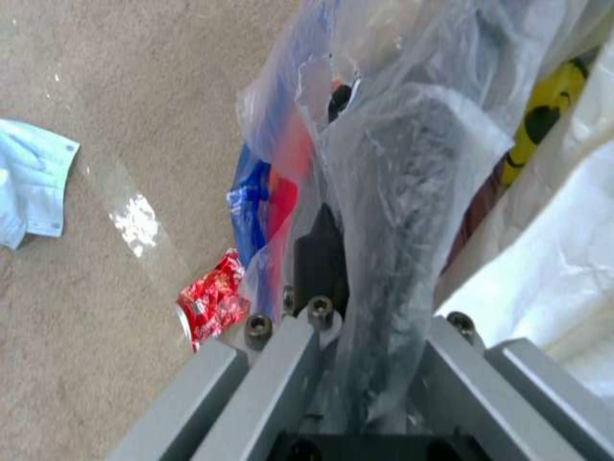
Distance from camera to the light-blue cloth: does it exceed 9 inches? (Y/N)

Y.

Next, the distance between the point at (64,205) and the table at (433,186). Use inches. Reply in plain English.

No table in view, so I can't say.

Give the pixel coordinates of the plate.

No plate in view, so I can't say.

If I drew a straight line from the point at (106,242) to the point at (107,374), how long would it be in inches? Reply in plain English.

The real-world distance between the point at (106,242) and the point at (107,374) is approximately 4.6 inches.

